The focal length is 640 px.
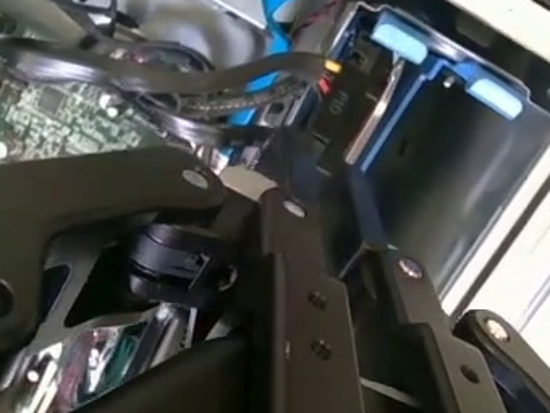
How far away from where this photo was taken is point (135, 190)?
104 mm

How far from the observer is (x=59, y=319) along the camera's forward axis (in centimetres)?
9.5

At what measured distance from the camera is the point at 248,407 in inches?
3.19

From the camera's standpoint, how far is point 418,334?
0.102 meters

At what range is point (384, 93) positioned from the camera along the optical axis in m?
0.196

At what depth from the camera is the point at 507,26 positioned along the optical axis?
17.0 centimetres

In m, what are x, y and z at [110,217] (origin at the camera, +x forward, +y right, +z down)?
(0.096, -0.024, 0.002)

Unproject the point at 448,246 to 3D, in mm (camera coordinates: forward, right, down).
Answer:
(220, 60, 14)

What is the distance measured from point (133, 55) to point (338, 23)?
156mm

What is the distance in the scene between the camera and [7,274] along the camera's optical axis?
0.251 feet

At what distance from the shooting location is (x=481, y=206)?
21.2 centimetres

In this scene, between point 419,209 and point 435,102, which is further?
point 435,102

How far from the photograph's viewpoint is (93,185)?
100mm

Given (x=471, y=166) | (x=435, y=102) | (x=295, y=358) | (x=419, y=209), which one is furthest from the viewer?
(x=435, y=102)

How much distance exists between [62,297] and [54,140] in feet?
0.883

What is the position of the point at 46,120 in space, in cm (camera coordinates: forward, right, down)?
(34.1, -12.1, -4.5)

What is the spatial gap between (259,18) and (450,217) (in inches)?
4.05

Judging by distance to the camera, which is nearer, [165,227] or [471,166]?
[165,227]

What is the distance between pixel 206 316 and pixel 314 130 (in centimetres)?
9.6

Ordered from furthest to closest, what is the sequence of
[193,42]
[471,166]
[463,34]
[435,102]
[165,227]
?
[193,42], [435,102], [471,166], [463,34], [165,227]

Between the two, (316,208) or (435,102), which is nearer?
(316,208)

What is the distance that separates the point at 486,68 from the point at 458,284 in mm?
66

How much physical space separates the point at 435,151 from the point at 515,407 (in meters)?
0.191
